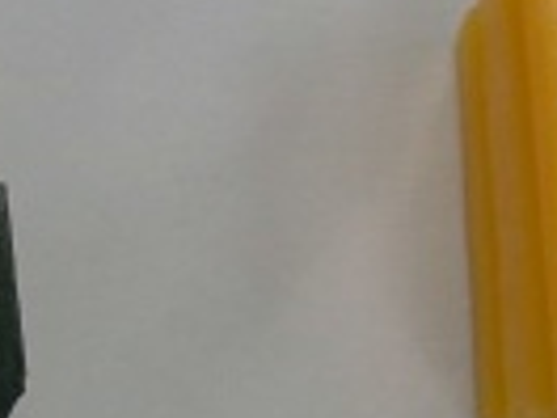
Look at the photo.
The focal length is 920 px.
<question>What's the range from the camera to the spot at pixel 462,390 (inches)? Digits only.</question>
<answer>8.4</answer>
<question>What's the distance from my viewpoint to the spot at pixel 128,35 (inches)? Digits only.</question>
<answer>9.7</answer>
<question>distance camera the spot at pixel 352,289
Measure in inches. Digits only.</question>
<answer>8.8</answer>
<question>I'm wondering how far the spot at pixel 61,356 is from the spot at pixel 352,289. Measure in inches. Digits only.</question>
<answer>2.8</answer>
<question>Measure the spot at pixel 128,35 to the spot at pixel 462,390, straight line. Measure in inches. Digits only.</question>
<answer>4.9</answer>
